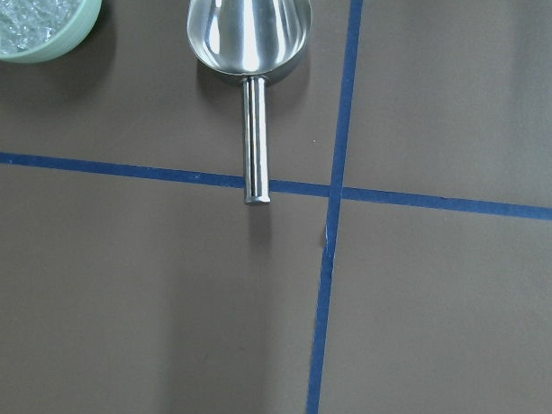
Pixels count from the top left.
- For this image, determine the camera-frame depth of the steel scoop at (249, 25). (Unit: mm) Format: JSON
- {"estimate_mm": 331}
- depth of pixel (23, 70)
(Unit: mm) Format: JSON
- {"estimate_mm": 372}
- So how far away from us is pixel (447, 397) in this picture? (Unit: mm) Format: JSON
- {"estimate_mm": 332}
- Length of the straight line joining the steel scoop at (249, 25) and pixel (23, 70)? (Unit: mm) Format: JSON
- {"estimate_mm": 210}
